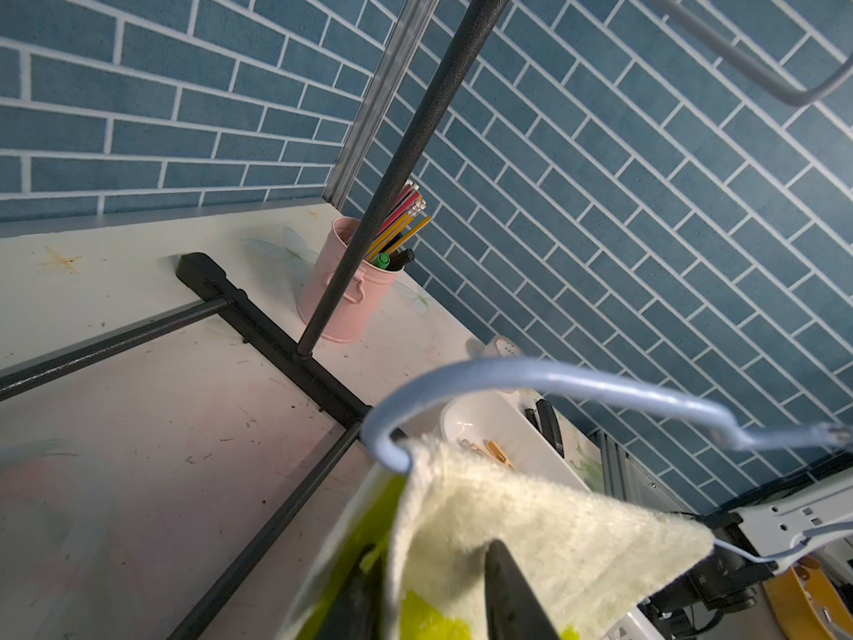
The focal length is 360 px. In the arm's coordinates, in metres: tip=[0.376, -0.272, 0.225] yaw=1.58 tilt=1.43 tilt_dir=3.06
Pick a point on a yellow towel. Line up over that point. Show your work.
Yellow towel: pixel (542, 532)
Going straight down, the gripper lands at: (434, 546)
Error right in the picture ≈ 0.024 m
Error up in the picture ≈ 0.004 m
Picture right, in the arm's axes = (cos(yaw), sin(yaw)) = (cos(1.58), sin(1.58)) = (-0.009, 1.000)
Picture up, in the arm's axes = (-sin(yaw), cos(yaw)) = (-1.000, -0.009)
Move = error right * picture right + error up * picture up = 0.024 * (-0.009, 1.000) + 0.004 * (-1.000, -0.009) = (-0.004, 0.024) m
Goal = tip + move = (0.376, -0.272) + (-0.004, 0.024) = (0.372, -0.248) m
Distance to move = sqrt((-0.004)^2 + 0.024^2) = 0.024 m
Already lined up (within 0.02 m)? 0.024 >= 0.02, so no
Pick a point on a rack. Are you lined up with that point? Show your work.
Rack: pixel (421, 127)
Going straight down, the gripper lands at: (434, 546)
Error right in the picture ≈ -0.041 m
Error up in the picture ≈ 0.254 m
Picture right, in the arm's axes = (cos(yaw), sin(yaw)) = (cos(1.58), sin(1.58)) = (-0.009, 1.000)
Picture up, in the arm's axes = (-sin(yaw), cos(yaw)) = (-1.000, -0.009)
Move = error right * picture right + error up * picture up = -0.041 * (-0.009, 1.000) + 0.254 * (-1.000, -0.009) = (-0.254, -0.043) m
Goal = tip + move = (0.376, -0.272) + (-0.254, -0.043) = (0.122, -0.315) m
Distance to move = sqrt((-0.254)^2 + (-0.043)^2) = 0.258 m
Lined up (within 0.02 m)? 0.258 >= 0.02, so no
